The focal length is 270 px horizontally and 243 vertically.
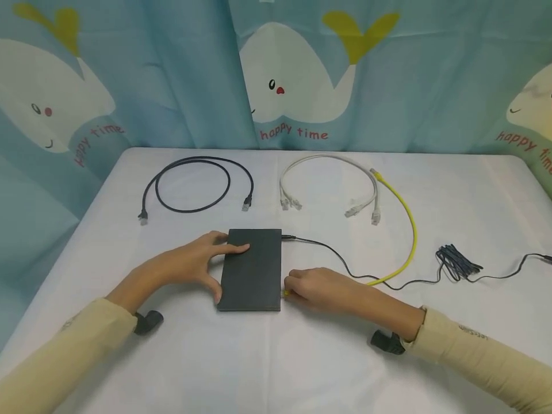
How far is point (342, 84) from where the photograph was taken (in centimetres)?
50.9

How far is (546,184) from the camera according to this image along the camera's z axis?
0.571m

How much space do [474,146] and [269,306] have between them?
0.650 meters

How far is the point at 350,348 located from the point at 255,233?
257 millimetres

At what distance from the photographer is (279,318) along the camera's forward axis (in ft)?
1.445

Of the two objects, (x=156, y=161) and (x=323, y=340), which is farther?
(x=156, y=161)

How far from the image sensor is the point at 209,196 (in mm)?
590

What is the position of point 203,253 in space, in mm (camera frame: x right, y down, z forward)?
(-113, 81, 431)

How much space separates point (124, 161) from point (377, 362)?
0.691m

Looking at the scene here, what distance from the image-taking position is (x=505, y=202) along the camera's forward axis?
1.789ft

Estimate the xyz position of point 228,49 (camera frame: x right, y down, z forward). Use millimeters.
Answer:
(-77, -288, 451)

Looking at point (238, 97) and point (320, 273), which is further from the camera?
point (238, 97)

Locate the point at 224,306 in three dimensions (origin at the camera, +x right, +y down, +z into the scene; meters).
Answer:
(-0.083, 0.178, 0.446)

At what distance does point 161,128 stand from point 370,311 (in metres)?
0.608

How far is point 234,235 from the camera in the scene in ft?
1.660

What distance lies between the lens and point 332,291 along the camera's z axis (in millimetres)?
368

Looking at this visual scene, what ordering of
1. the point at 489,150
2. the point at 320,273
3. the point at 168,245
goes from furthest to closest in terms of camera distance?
the point at 489,150 → the point at 168,245 → the point at 320,273

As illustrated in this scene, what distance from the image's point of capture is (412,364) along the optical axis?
384 millimetres

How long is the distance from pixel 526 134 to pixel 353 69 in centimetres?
46.6

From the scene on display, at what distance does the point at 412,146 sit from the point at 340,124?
0.210 metres

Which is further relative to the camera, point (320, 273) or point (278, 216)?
point (278, 216)

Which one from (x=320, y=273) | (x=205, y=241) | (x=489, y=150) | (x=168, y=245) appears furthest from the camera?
(x=489, y=150)

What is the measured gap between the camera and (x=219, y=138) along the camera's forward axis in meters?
0.656
